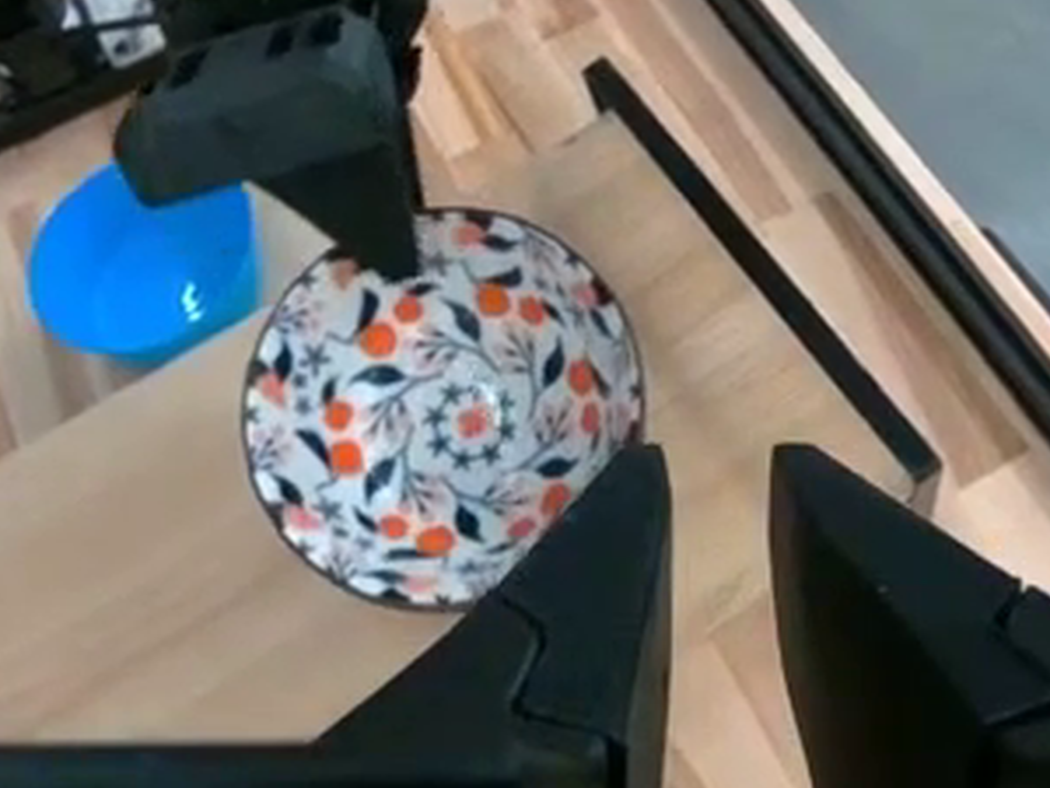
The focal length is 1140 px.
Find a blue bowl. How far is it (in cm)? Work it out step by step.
Position in the image: (138, 271)
Edges: (34, 250), (258, 287)
Span in pixels = √((258 − 34)² + (287 − 250)²) = 227 px
True span ≈ 12.1 cm
Distance from the camera = focal length × true span ÷ span in pixels = 1140 × 12.1 ÷ 227 = 60.8 cm
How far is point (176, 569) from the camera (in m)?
0.397
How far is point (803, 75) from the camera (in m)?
0.648
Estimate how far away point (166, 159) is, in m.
0.237
